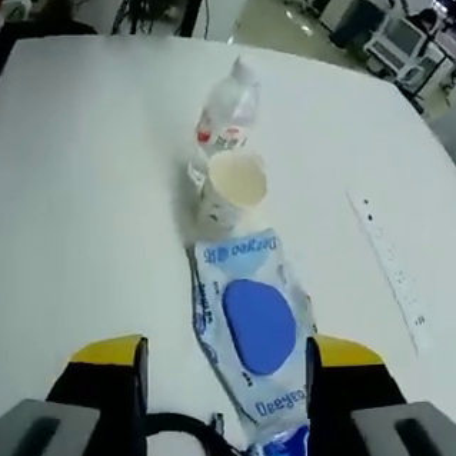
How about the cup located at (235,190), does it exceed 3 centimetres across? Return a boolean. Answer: True
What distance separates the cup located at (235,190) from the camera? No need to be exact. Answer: Approx. 30 centimetres
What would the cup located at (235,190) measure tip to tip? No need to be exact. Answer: Approx. 9 centimetres
